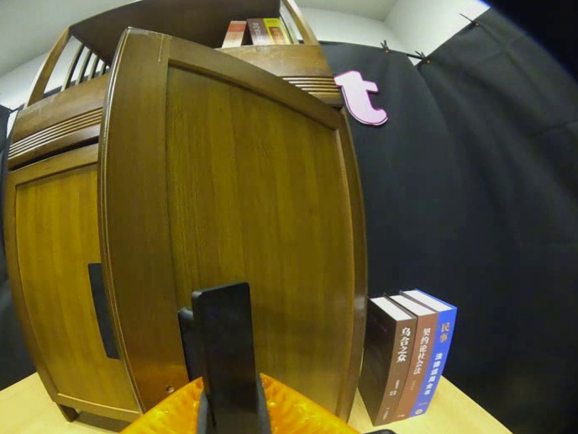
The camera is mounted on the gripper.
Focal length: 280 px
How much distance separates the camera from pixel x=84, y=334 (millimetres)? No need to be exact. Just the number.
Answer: 266
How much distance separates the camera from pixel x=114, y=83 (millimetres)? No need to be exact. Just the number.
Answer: 116
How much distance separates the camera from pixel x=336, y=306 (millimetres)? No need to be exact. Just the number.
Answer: 287
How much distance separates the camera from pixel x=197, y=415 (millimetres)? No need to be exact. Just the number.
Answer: 83
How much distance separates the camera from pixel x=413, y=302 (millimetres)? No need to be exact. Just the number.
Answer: 435
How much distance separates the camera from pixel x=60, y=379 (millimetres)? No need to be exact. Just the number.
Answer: 250
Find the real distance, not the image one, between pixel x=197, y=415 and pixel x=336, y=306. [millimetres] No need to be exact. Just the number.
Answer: 224
